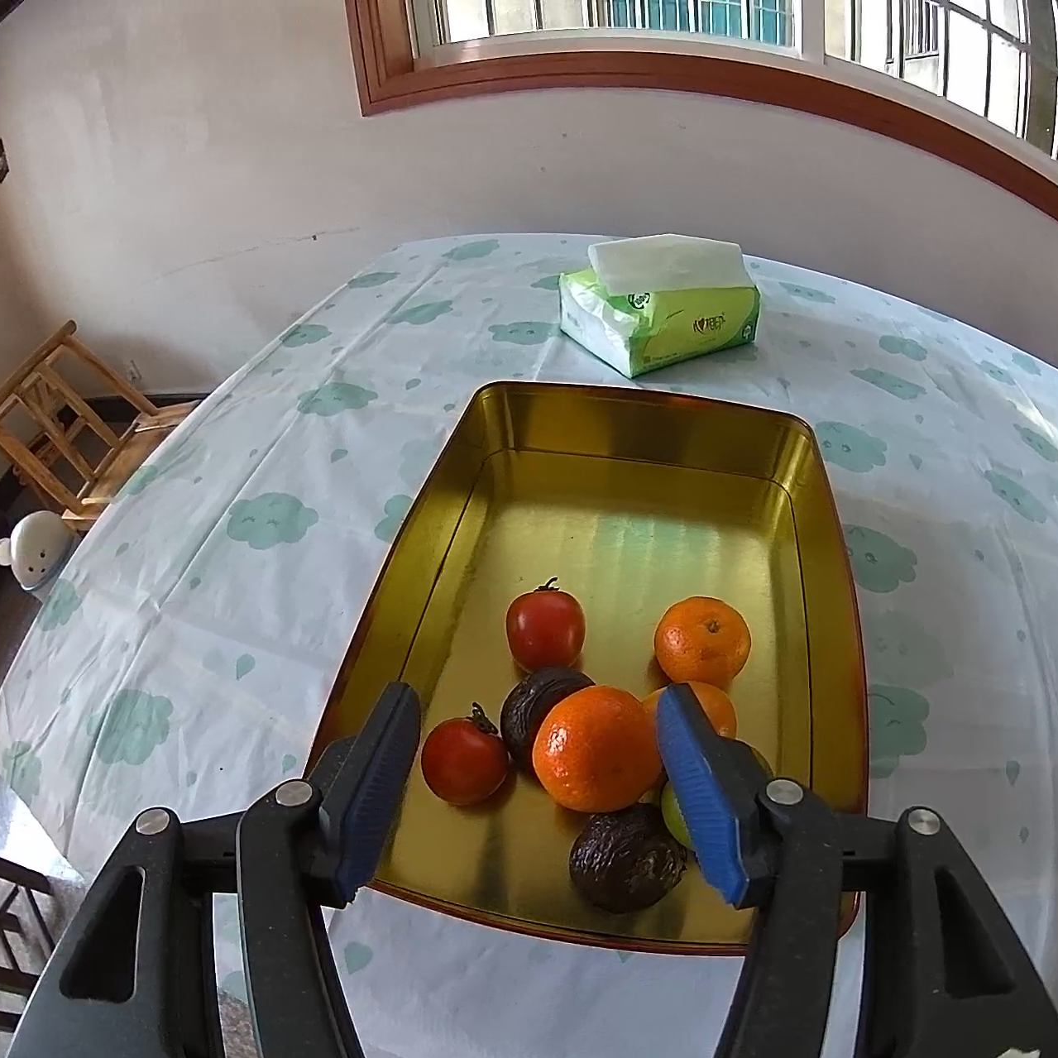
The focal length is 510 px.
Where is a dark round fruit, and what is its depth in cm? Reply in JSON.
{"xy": [529, 703], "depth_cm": 16.8}
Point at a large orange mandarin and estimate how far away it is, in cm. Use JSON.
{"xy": [597, 752], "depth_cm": 13.7}
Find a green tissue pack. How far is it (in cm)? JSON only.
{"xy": [634, 326], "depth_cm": 31.0}
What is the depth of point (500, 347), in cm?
37.9
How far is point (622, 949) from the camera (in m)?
0.105
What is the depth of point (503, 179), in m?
0.692
